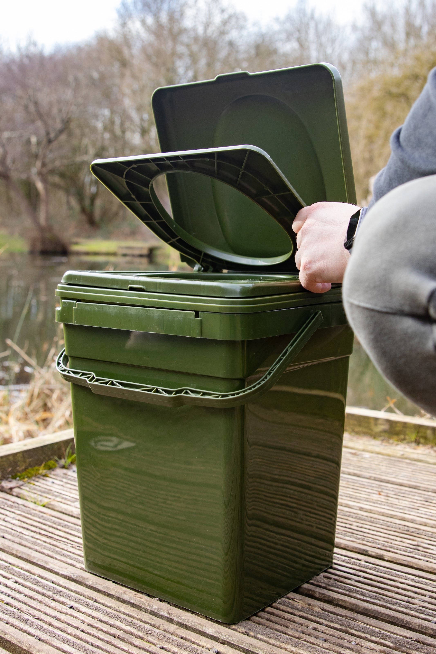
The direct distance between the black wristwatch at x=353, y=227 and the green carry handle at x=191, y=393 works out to 26.1cm.
